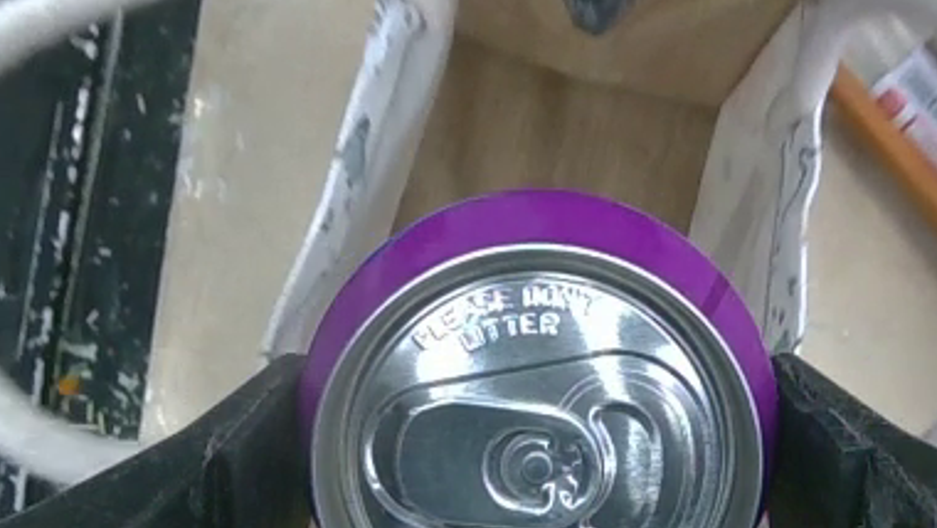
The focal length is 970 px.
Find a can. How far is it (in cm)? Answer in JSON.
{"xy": [541, 378], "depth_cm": 11.9}
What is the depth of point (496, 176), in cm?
39.4
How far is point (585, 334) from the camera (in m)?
0.119
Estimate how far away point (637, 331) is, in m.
0.119
